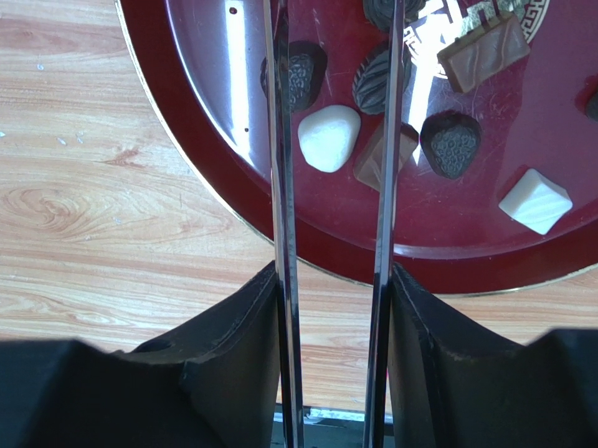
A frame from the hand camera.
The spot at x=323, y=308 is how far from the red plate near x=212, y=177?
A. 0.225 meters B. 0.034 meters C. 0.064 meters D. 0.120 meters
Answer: D
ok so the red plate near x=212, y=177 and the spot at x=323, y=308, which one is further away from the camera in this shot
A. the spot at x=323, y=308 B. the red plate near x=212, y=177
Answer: A
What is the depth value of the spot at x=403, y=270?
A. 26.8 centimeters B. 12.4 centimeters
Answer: B
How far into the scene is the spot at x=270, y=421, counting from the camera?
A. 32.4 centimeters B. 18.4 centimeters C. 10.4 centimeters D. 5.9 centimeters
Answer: C
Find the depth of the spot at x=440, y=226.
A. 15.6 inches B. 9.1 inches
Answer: B
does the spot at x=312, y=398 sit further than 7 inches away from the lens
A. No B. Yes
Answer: B
